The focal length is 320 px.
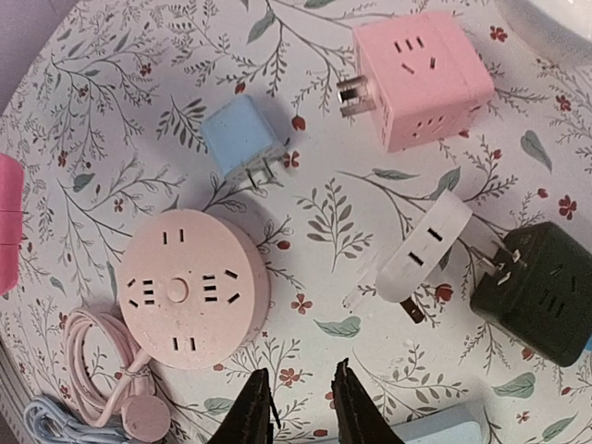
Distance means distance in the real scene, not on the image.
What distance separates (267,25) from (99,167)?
0.627ft

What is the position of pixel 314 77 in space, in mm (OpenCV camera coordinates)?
(12, -101, 209)

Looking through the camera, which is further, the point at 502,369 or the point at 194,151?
the point at 194,151

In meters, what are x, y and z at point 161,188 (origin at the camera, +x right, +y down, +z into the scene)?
(-0.103, -0.024, 0.224)

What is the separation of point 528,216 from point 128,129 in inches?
12.42

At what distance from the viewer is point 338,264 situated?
190 mm

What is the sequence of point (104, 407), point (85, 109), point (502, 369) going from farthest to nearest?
point (85, 109)
point (104, 407)
point (502, 369)

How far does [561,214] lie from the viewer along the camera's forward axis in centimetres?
16.1

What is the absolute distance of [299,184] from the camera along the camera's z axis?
20.1 cm

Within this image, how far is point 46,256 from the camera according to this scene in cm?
24.7

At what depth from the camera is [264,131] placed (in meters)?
0.183

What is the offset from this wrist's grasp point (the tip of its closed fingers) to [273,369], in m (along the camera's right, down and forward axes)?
(-0.017, 0.045, 0.096)

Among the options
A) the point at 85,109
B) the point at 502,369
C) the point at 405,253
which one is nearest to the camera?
the point at 405,253

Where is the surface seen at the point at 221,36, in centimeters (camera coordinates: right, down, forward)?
(-6.5, -15.6, 23.3)

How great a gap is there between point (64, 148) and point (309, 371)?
31.1cm

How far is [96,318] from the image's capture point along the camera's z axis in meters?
0.199

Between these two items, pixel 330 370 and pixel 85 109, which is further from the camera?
pixel 85 109

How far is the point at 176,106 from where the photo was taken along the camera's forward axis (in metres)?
0.231

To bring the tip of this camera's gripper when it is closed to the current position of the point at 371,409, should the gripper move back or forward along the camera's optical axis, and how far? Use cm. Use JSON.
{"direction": "back", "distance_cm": 2.7}

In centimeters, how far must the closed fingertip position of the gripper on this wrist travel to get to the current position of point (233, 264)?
9.3

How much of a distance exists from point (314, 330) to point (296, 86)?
0.543ft

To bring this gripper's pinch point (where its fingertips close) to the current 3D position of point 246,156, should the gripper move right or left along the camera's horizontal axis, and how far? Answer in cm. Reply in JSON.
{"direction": "left", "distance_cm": 3.1}

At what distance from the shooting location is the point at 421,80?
0.134 meters

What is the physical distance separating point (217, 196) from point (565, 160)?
250 millimetres

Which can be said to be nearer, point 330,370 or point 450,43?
point 450,43

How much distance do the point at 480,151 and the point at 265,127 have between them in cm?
13.9

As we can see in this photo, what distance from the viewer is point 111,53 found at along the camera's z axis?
10.39 inches
